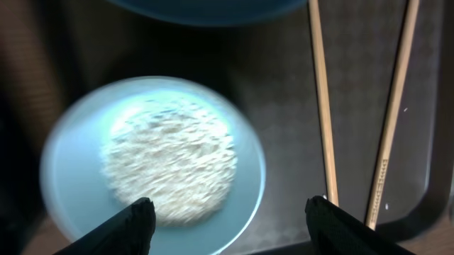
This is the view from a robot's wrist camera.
How far should the end effector advance along its axis to be level with the bowl near (x=82, y=204)? Answer in a sentence. -> The forward distance from the fingertips along the gripper's pointing direction to the bowl near (x=82, y=204) is 3.4cm.
please estimate depth for the blue dish near (x=194, y=13)
Answer in a sentence. -> From the viewpoint of this photo, the blue dish near (x=194, y=13) is 12.6cm away.
Align with the bowl near (x=82, y=204): left or right? Answer in a sentence. -> For alignment with the bowl near (x=82, y=204), the direction of travel is left.
Gripper needs to go left or right to reach the blue dish near (x=194, y=13)? Answer in a sentence. -> In the photo, the blue dish near (x=194, y=13) is found to the left of the gripper.
Need the vertical delta between the gripper's pointing axis and the blue dish near (x=194, y=13) in tool coordinates. Answer in a sentence. -> The vertical component of the blue dish near (x=194, y=13)'s offset from the gripper axis, in the wrist image, is 7.4cm up.
